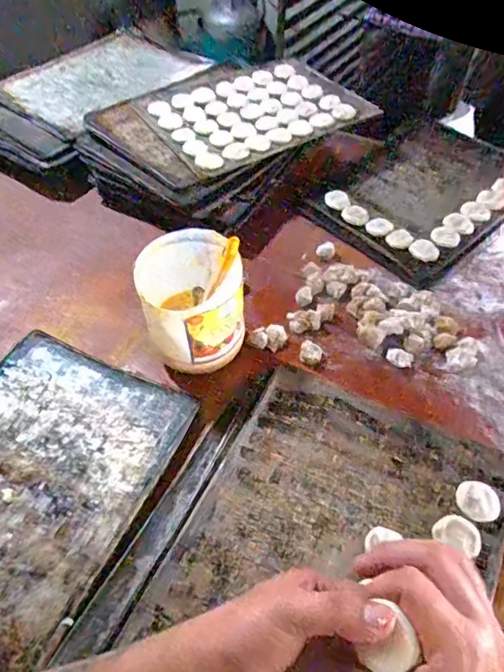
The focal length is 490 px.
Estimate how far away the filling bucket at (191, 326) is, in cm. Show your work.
Opposite edges: (189, 228), (189, 374)
Actual span ~ 21.8 cm
Apparent span = 374 - 228 = 146 px
Depth = focal length * actual span / apparent span = 490 * 21.8 / 146 = 73.2 cm
